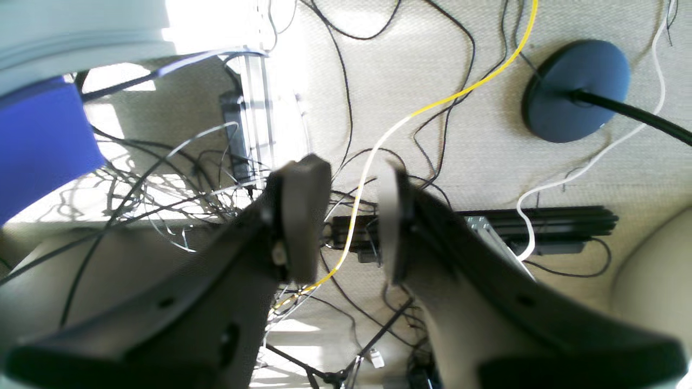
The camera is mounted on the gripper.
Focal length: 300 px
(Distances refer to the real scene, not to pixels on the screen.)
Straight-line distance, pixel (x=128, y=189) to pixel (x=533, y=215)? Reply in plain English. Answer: The distance separating pixel (x=128, y=189) and pixel (x=533, y=215) is roughly 113cm.
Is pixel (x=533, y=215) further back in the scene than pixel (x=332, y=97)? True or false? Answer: true
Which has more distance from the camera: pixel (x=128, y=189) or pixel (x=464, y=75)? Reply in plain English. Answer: Comparing pixel (x=128, y=189) and pixel (x=464, y=75), the more distant object is pixel (x=128, y=189).
